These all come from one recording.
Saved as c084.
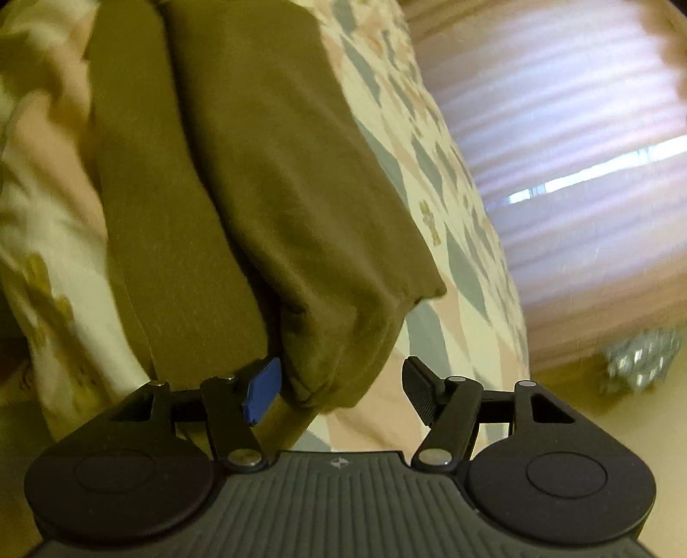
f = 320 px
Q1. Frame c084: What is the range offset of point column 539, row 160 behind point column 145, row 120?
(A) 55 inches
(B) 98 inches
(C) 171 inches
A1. A

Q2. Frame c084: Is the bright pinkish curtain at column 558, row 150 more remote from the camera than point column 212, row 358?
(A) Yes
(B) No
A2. A

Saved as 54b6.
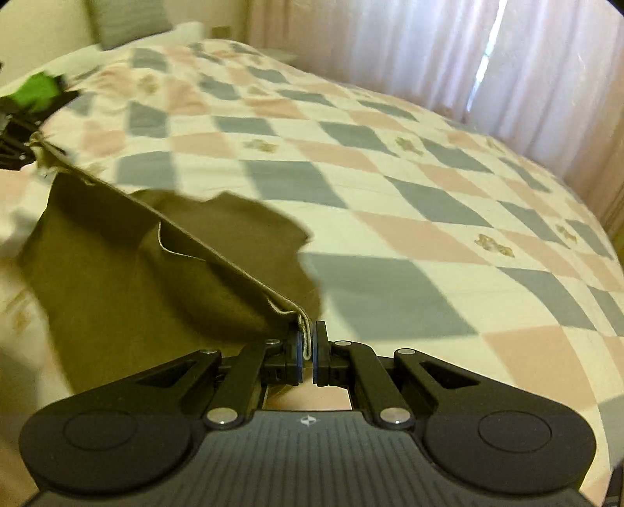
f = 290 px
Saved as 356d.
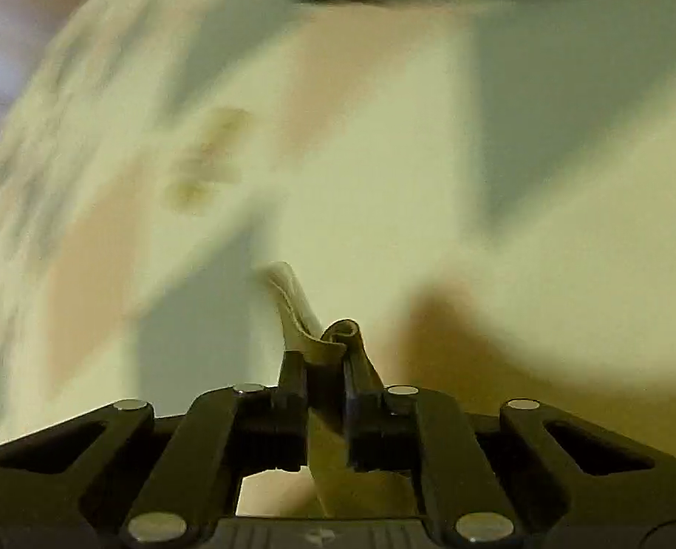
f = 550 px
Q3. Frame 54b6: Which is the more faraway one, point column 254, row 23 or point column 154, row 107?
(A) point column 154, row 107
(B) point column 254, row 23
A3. B

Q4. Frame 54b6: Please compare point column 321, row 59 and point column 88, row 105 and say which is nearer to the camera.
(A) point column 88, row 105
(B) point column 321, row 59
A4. A

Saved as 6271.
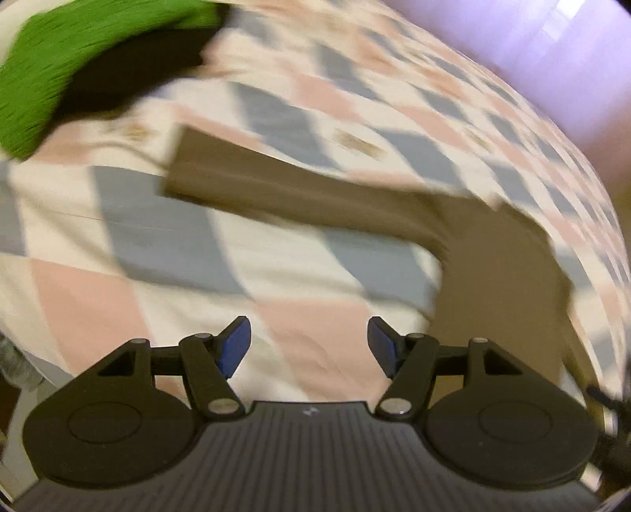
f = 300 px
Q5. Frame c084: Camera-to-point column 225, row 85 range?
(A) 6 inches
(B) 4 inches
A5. A

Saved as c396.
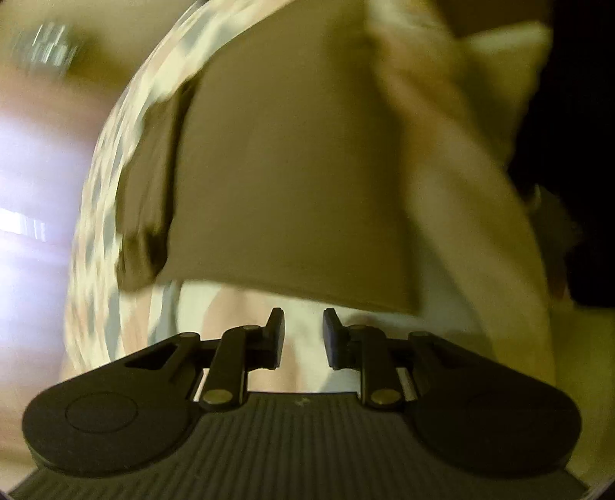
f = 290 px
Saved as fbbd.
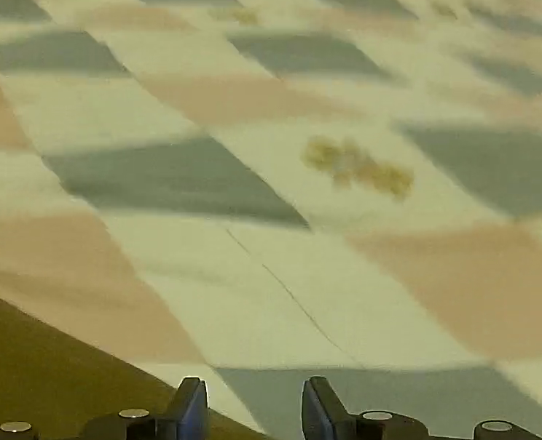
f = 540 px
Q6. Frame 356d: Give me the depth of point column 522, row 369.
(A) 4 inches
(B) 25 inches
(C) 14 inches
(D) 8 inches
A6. D

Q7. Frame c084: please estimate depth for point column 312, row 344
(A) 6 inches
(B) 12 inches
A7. A

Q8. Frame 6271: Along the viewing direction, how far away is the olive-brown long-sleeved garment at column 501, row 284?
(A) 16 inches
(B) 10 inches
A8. A

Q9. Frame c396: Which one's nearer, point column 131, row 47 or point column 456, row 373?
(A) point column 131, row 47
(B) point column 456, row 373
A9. B

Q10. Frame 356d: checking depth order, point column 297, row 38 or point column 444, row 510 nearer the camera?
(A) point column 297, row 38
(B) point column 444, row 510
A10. B

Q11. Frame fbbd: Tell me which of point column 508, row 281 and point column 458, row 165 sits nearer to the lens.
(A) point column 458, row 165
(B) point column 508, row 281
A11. B

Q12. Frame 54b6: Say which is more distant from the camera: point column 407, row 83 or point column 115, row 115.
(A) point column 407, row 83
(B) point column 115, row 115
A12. A

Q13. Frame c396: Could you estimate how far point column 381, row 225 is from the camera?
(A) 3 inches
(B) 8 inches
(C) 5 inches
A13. C

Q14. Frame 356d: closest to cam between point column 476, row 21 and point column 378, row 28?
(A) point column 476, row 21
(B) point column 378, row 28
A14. A

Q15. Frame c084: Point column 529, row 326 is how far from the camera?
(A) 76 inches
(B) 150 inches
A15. A

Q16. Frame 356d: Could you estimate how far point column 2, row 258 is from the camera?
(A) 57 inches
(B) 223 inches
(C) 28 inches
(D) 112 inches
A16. C

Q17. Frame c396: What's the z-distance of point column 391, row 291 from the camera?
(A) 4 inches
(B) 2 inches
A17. A

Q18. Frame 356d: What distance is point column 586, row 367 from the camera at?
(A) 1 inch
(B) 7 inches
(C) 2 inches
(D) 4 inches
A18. B

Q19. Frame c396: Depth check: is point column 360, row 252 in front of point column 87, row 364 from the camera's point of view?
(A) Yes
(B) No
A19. A

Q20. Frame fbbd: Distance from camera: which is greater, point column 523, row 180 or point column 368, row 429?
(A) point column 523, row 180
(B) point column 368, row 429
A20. A

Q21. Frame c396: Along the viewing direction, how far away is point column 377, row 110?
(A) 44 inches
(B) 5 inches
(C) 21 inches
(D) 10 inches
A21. B

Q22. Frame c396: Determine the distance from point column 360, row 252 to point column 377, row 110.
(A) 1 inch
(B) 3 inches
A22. B

